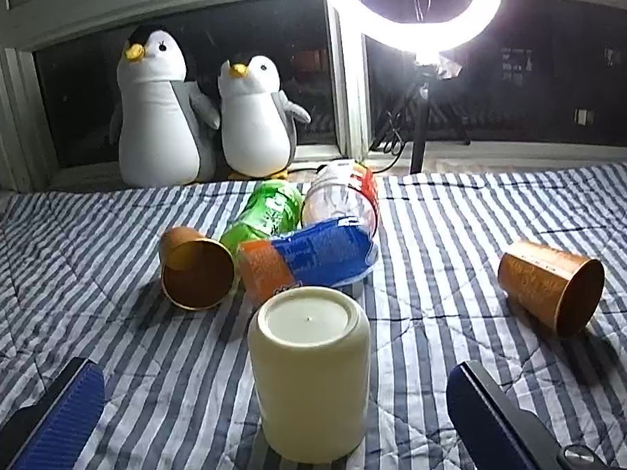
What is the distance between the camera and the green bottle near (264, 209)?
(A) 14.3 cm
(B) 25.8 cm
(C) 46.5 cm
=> (C)
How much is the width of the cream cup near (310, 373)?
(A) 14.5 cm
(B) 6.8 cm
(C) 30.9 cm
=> (B)
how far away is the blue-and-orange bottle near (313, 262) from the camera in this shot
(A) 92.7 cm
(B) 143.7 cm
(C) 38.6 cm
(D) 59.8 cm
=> (C)
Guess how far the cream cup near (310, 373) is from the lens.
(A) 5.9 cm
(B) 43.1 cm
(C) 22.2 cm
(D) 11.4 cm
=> (C)
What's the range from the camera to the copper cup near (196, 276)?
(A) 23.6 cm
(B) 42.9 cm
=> (B)
